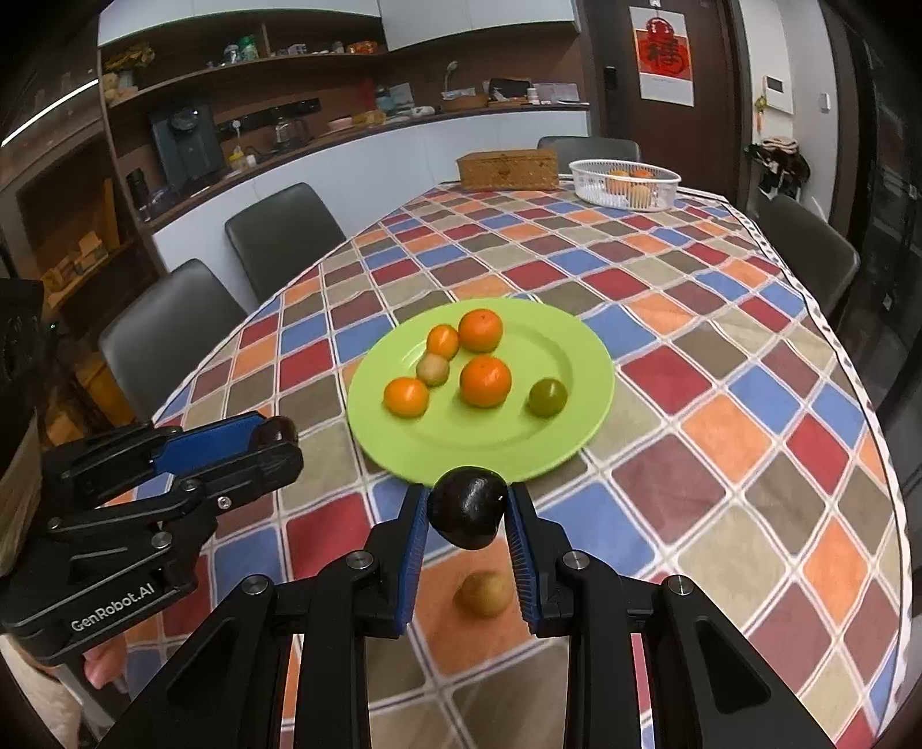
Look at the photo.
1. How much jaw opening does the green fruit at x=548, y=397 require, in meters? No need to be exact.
Roughly 0.03 m.
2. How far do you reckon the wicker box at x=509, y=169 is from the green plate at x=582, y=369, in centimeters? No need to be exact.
I get 72 cm.
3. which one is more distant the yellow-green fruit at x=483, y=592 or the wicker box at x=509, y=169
It's the wicker box.
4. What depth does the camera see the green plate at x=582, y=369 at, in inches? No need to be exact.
Roughly 11 in.
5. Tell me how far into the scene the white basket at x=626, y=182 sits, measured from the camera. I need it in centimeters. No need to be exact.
Approximately 56 cm.
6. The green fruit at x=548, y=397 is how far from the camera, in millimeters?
About 251 mm.
